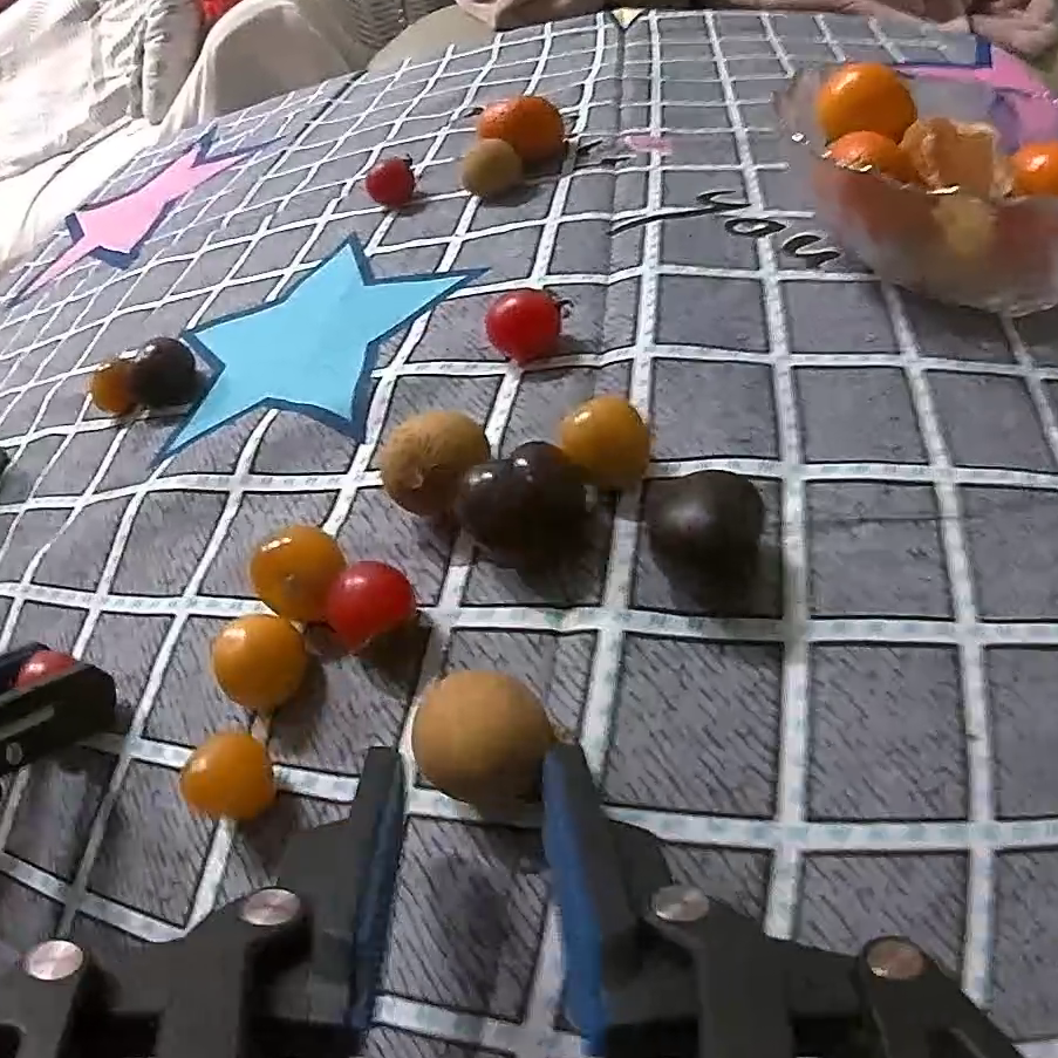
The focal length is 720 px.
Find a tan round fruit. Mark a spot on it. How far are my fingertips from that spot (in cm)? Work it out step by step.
Where the fingertips would meet: at (476, 788), depth ≈ 12.9 cm
Tan round fruit: at (480, 731), depth ≈ 12.3 cm
Ahead = object depth - fingertip depth = 12.3 - 12.9 = -0.6 cm
Right of the fingertips ≈ 0.1 cm
Down from the fingertips ≈ -1.2 cm
Total distance = √(ahead² + right² + down²) = √((-0.6)² + 0.1² + (-1.2)²) = 1.3 cm
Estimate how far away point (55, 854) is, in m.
0.159
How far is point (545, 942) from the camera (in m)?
0.119
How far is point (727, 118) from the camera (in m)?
0.274
